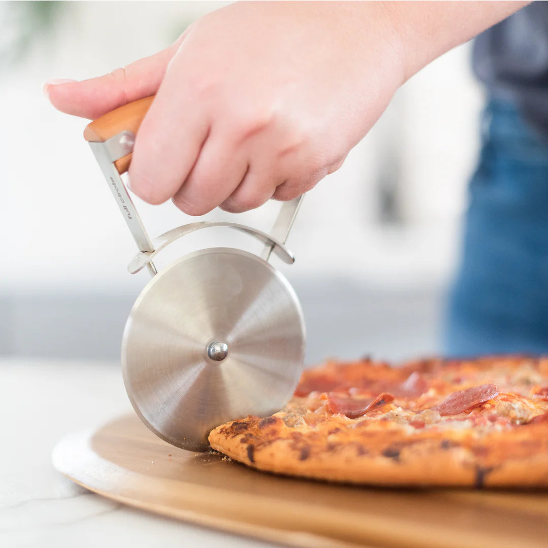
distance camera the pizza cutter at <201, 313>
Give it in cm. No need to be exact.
45 centimeters

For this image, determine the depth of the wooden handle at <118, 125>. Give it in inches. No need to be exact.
16 inches

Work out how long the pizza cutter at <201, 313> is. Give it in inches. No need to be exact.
6 inches

